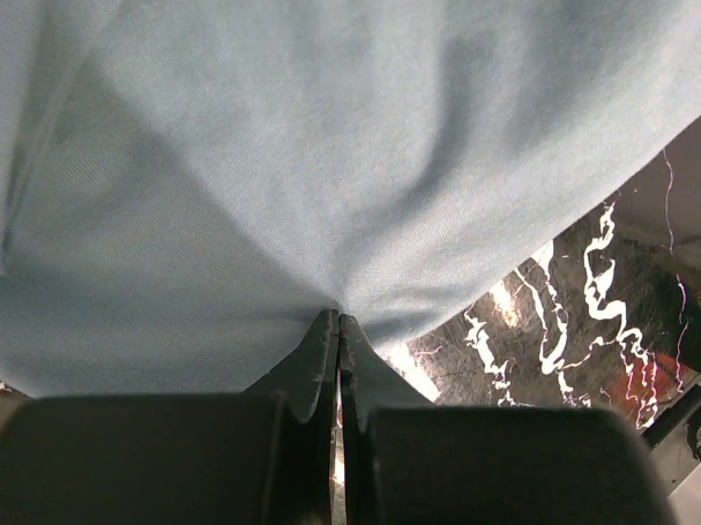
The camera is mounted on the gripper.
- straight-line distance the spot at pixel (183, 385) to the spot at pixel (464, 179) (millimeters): 100
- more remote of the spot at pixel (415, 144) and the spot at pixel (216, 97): spot at pixel (415, 144)
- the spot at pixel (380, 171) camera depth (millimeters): 129
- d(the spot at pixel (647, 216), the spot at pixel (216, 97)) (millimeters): 225
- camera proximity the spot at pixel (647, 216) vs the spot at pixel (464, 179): spot at pixel (464, 179)
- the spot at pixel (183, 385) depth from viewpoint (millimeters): 127
